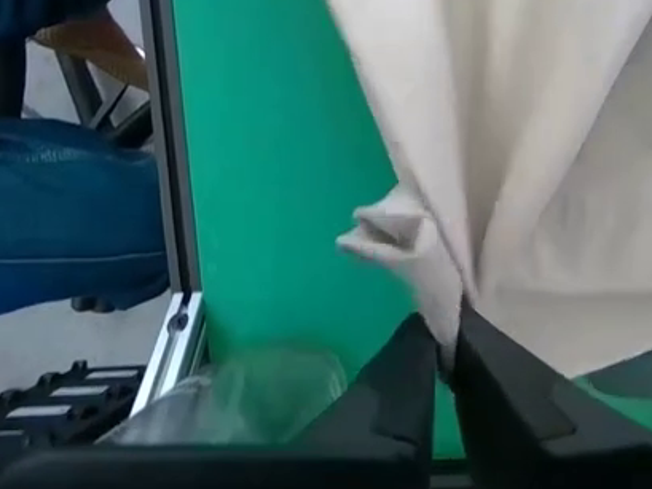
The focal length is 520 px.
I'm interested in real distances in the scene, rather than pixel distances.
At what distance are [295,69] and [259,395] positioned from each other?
0.178 m

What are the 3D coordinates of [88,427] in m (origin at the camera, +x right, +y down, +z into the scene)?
(-0.166, 0.130, 0.389)

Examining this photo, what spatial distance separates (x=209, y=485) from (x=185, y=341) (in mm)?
268

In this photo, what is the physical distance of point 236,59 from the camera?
29.9 centimetres

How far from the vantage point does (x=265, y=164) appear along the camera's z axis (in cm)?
30.1

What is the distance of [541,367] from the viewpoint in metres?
0.071

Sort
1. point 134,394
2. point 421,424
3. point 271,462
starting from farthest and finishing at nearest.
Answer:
1. point 134,394
2. point 421,424
3. point 271,462

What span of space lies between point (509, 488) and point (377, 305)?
0.222 meters

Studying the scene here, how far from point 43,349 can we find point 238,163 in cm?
114.8

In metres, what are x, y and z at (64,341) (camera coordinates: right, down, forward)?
(-0.576, 0.218, 1.242)

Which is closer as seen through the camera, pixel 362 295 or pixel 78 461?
pixel 78 461

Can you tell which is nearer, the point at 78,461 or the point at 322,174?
the point at 78,461

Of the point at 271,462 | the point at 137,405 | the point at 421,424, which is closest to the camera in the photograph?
the point at 271,462

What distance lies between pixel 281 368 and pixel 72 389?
27.1 cm

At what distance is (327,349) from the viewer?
0.991 ft

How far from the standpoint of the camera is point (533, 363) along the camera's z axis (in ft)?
0.237

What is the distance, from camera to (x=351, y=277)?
0.296m

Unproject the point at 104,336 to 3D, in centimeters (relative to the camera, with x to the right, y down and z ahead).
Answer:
(-48.2, 20.5, 121.6)

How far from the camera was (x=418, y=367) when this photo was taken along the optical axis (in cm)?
7.4

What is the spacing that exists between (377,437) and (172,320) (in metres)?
0.266

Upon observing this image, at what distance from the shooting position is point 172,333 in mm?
300

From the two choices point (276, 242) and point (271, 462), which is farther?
point (276, 242)

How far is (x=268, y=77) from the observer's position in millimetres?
296
